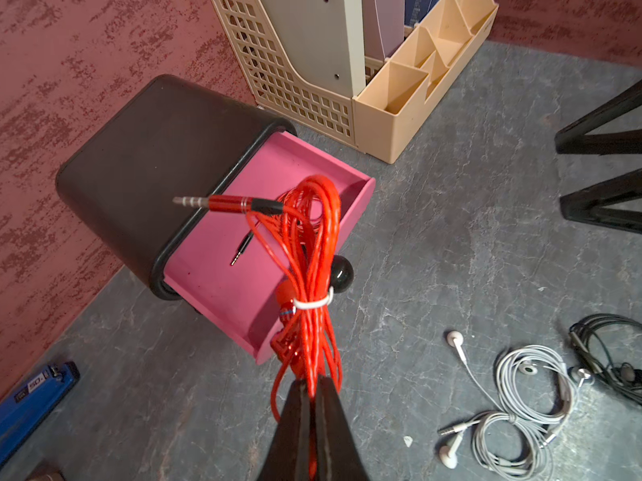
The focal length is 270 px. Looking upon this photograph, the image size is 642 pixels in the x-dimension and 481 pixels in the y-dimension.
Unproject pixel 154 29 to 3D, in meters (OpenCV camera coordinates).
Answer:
(-0.229, -0.271, 0.361)

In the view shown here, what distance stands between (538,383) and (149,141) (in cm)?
46.0

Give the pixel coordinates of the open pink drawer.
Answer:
(205, 284)

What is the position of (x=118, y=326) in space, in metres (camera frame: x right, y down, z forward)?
(-0.308, 0.122, 0.401)

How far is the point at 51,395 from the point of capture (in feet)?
1.180

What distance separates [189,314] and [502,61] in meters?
0.643

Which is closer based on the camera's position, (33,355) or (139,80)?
(139,80)

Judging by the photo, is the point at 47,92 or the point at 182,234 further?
the point at 47,92

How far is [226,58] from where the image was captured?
0.462m

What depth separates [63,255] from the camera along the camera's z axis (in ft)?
1.285

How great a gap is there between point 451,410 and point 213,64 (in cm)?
56.9

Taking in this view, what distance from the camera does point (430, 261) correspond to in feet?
1.168

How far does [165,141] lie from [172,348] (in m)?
0.263

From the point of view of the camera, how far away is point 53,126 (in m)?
0.321

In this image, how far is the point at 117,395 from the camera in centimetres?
35.8

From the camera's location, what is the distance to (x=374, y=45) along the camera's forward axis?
14.79 inches

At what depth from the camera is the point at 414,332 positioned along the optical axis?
32.5cm

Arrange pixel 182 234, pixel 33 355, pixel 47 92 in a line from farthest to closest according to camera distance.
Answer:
pixel 33 355
pixel 47 92
pixel 182 234
